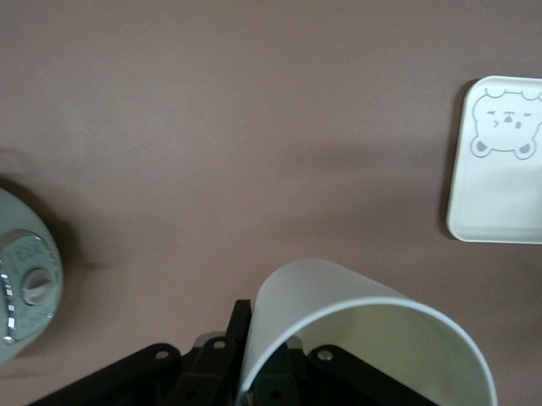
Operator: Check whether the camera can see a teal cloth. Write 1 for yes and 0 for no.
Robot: 0
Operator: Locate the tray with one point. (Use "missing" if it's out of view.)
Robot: column 500, row 194
